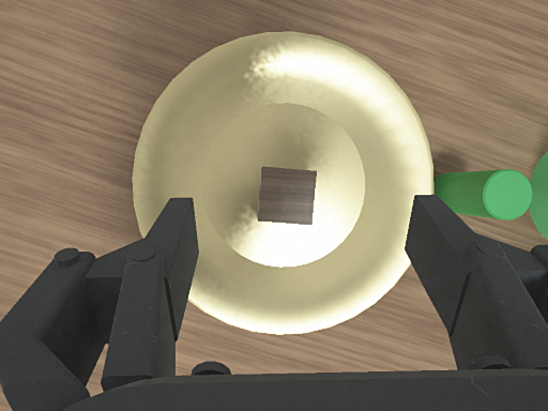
Query: Can you tell how far the surface at (406, 313) is from the camera, in millimetres? Just the number.
Result: 307
Query: The surface at (221, 227) vs the cylinder at (485, 193): is the first one nearer the camera? (Y/N)
Result: N
Query: How far away from the viewer does the plate at (291, 127) sit, in millimetres? Just the number.
Result: 292
